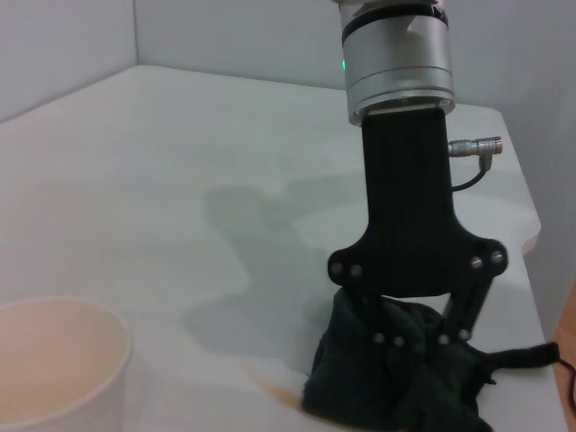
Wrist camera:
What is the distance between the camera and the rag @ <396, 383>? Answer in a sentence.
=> The camera sees the rag @ <396, 383> at a depth of 28.4 centimeters.
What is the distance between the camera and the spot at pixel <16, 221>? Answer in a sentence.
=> The camera sees the spot at pixel <16, 221> at a depth of 45.0 centimeters.
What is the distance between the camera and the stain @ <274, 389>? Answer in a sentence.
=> The camera sees the stain @ <274, 389> at a depth of 31.0 centimeters.
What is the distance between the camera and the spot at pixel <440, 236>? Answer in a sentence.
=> The camera sees the spot at pixel <440, 236> at a depth of 27.3 centimeters.
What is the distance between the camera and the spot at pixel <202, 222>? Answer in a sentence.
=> The camera sees the spot at pixel <202, 222> at a depth of 47.1 centimeters.
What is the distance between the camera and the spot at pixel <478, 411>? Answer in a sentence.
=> The camera sees the spot at pixel <478, 411> at a depth of 30.6 centimeters.
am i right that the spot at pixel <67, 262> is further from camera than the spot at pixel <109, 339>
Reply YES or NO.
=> YES
